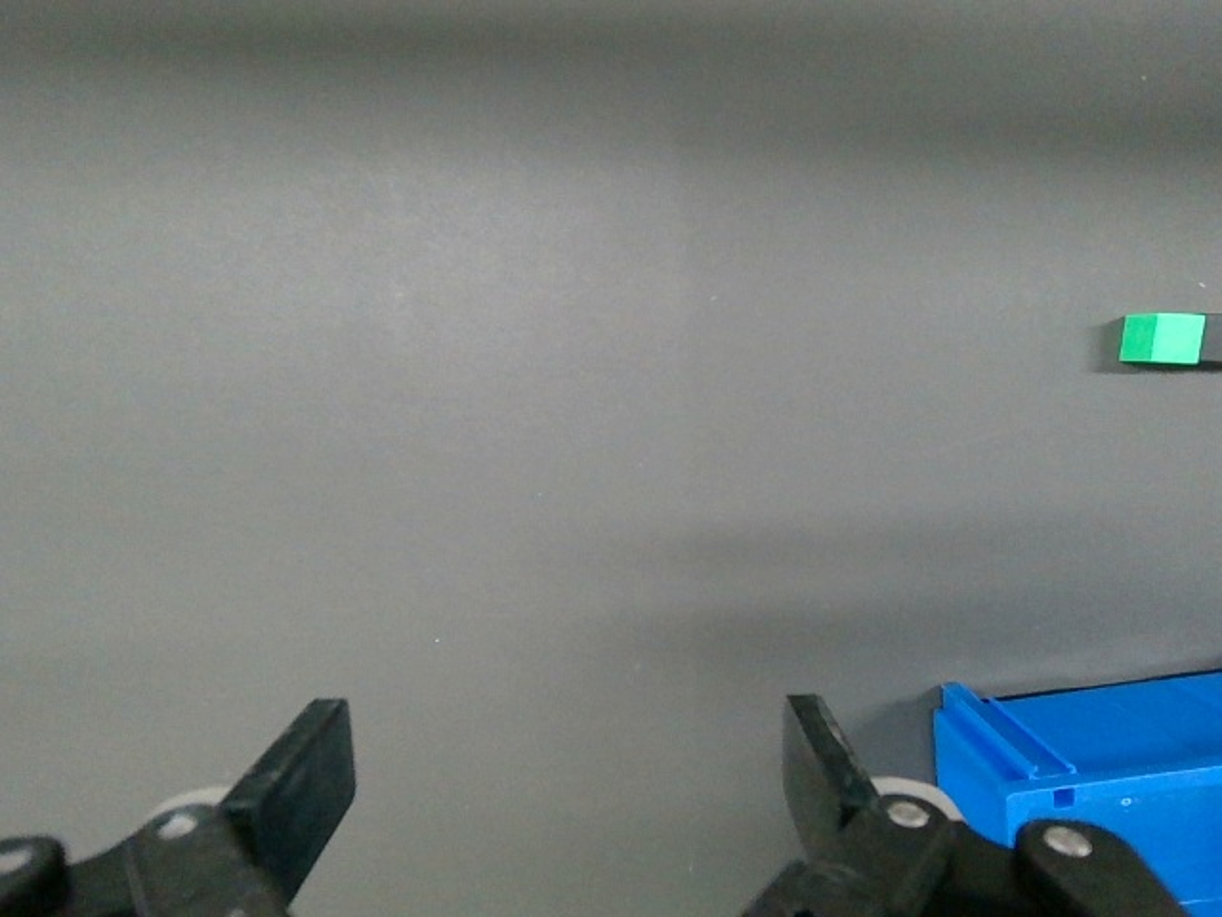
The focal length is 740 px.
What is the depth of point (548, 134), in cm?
53.3
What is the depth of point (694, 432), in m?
0.57
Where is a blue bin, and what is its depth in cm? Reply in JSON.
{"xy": [1121, 759], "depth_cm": 48.4}
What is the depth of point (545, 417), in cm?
56.2
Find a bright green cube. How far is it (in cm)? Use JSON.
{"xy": [1159, 335], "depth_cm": 53.8}
